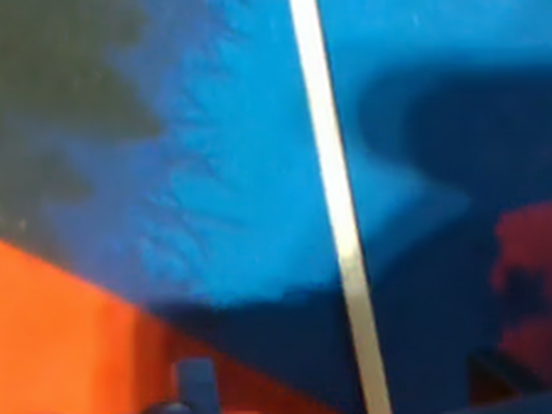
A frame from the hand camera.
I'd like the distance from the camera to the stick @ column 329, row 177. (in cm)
about 28.2 cm
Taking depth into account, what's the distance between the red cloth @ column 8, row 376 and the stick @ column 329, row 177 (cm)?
about 9.4 cm
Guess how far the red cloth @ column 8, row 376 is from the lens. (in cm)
about 27.4 cm
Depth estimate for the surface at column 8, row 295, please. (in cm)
about 27.4 cm
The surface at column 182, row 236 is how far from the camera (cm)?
about 27.8 cm
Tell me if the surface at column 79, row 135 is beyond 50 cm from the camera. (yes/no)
no
